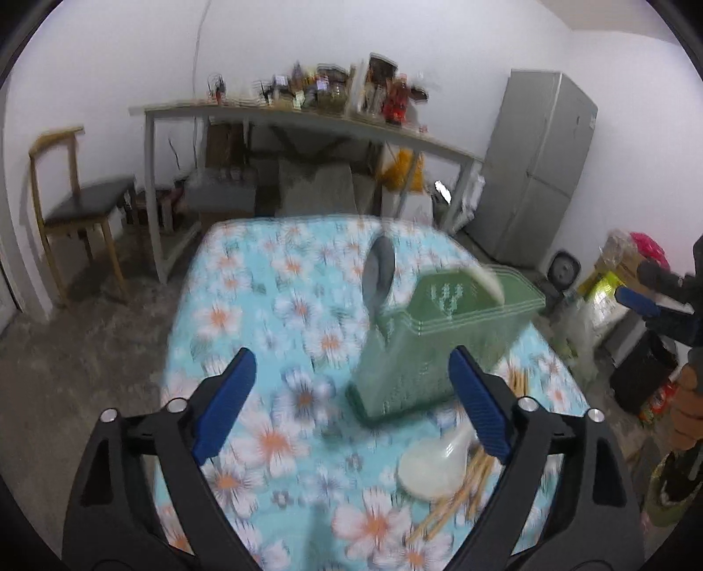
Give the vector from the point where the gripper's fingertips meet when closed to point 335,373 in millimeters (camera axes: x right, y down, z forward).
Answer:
(-19, 67, 150)

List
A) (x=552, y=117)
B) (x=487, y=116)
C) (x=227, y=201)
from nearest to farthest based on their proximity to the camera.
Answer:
(x=227, y=201) < (x=552, y=117) < (x=487, y=116)

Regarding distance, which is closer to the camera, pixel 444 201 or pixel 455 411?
pixel 455 411

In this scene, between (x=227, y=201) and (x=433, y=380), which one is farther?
(x=227, y=201)

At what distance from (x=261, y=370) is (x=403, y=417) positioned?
0.506ft

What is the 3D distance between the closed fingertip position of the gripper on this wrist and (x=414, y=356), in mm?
75

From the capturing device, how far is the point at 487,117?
181.6 cm

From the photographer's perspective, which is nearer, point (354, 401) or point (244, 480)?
point (244, 480)

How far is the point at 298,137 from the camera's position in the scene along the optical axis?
155.6cm

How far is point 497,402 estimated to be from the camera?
72 millimetres

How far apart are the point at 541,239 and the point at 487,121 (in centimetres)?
112.4

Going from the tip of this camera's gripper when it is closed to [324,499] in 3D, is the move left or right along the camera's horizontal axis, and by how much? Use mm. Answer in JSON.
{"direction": "left", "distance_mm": 23}

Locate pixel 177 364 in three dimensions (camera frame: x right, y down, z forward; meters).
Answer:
(-0.185, 0.089, 0.231)

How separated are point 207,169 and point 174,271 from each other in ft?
1.615

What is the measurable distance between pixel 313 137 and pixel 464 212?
134.5 cm

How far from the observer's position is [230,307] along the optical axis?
315 millimetres

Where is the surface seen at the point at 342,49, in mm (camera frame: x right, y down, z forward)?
(-80, -1672, 1430)

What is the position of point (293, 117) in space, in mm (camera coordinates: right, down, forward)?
(-170, -465, 660)

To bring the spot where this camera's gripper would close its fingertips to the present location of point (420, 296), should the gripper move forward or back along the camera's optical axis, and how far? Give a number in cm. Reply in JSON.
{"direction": "forward", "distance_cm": 11.0}

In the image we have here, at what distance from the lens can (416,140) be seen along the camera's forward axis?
730 mm

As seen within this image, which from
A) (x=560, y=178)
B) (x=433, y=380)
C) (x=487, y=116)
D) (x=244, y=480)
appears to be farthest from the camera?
(x=487, y=116)

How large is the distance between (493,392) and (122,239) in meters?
1.724

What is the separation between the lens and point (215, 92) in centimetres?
98.1

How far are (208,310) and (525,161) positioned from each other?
6.982 ft

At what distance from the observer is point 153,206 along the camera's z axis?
0.776 m

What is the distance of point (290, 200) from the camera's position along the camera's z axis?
1.137 m

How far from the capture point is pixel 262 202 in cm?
111.2
